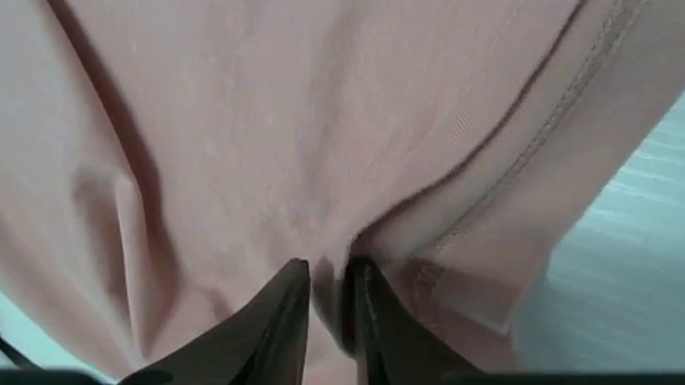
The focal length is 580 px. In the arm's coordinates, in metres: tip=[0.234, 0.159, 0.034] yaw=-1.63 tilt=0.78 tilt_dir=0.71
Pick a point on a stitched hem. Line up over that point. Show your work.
Stitched hem: pixel (623, 6)
Going straight down, the gripper lands at: (362, 253)
Error right in the image ≈ 0.056 m
Error up in the image ≈ 0.065 m
Image right, in the arm's axes = (cos(yaw), sin(yaw)) = (cos(-1.63), sin(-1.63)) = (-0.059, -0.998)
Image up, in the arm's axes = (-sin(yaw), cos(yaw)) = (0.998, -0.059)
Move = error right × image right + error up × image up = 0.056 × (-0.059, -0.998) + 0.065 × (0.998, -0.059) = (0.062, -0.060) m
Goal = tip + move = (0.234, 0.159) + (0.062, -0.060) = (0.296, 0.099) m
Length of the move = √(0.062² + (-0.060)²) = 0.086 m
Lined up before moving (within 0.02 m)? 0.086 ≥ 0.02, so no
